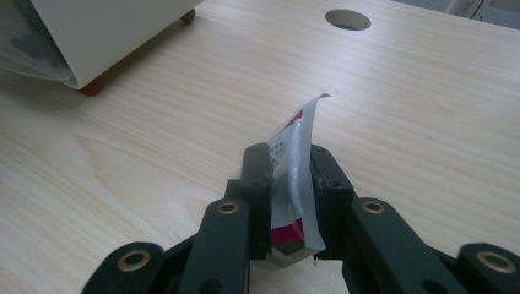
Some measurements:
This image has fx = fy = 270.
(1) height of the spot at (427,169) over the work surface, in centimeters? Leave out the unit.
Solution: 0.0
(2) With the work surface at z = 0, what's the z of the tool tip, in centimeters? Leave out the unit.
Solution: 4.1
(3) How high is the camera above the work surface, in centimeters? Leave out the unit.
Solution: 13.3
